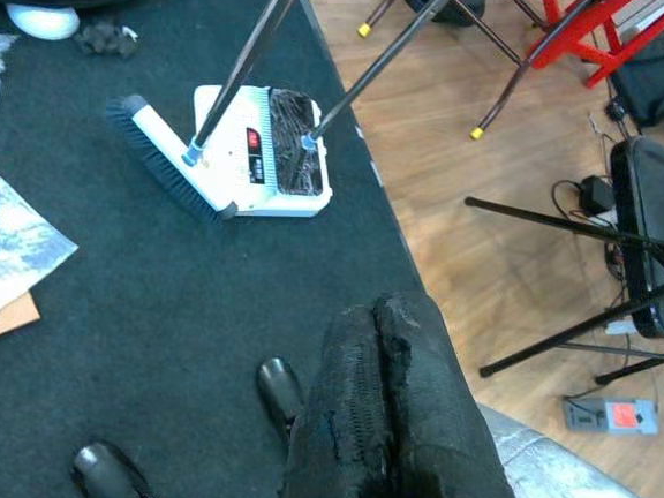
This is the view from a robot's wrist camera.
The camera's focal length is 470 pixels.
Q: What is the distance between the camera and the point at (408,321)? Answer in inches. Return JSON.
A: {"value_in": 3.0}
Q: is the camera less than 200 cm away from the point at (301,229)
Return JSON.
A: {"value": true}
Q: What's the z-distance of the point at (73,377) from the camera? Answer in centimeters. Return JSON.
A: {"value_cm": 63.9}
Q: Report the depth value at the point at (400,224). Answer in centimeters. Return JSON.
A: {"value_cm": 97.4}
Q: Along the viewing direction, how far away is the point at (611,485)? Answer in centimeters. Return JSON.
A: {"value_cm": 31.4}
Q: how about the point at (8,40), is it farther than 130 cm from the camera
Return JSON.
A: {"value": false}
